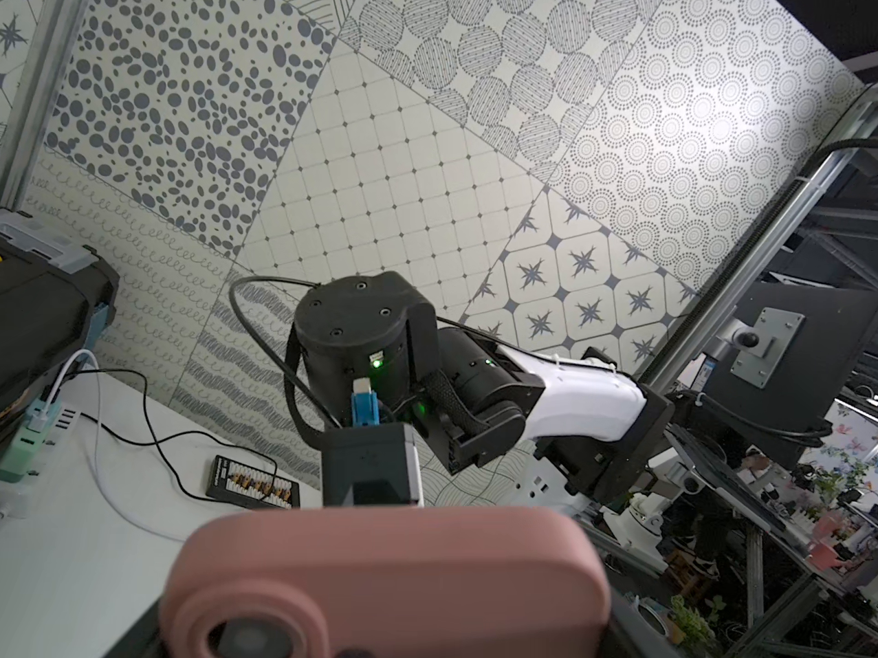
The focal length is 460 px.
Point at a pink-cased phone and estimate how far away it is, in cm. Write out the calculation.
Position in the image: (365, 631)
Edges: (162, 632), (601, 632)
Span in the image = 601 - 162 = 439 px
Real span ≈ 6.9 cm
Distance from the camera = focal length * real span / span in the image = 460 * 6.9 / 439 = 7.2 cm
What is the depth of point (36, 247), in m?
0.60
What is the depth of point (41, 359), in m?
0.52
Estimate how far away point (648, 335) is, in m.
0.78
